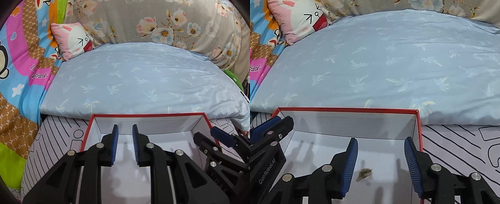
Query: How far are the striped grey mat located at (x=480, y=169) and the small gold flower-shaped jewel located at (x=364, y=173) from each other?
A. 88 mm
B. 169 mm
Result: B.
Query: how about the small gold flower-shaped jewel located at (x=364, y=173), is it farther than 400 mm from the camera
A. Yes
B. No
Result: B.
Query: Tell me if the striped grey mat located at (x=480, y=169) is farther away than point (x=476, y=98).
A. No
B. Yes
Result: A.
